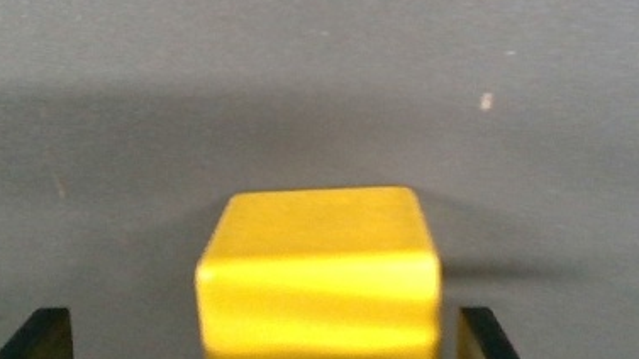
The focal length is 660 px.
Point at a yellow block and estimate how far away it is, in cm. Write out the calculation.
Position in the image: (317, 281)
Opposite edges: (203, 332), (438, 327)
Apparent span = sqrt((438 - 203)^2 + (332 - 327)^2) = 235 px
True span: about 4.7 cm
Distance from the camera = focal length * true span / apparent span = 660 * 4.7 / 235 = 13.2 cm
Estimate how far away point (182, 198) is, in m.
0.183
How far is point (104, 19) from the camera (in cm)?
17.7
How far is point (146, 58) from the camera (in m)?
0.178
